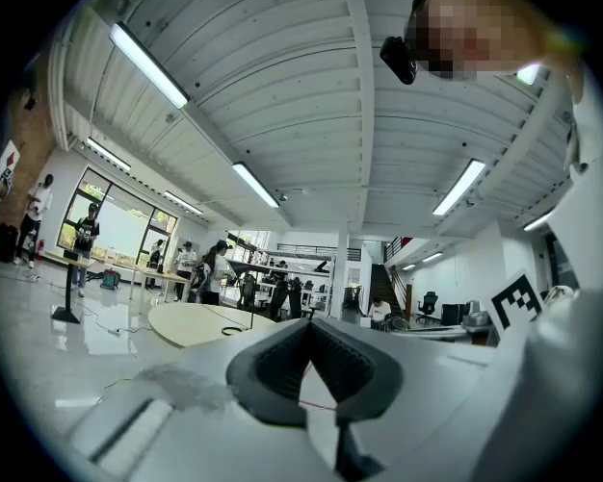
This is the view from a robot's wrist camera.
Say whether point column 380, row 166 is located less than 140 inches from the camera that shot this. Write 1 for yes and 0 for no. 1
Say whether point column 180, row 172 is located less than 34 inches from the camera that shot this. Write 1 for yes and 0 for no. 0
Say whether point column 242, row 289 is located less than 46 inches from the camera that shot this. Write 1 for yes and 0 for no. 0
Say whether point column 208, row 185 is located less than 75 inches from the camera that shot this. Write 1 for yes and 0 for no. 0
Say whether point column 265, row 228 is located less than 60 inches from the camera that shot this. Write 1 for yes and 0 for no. 0
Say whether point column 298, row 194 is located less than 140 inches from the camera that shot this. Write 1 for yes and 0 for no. 1
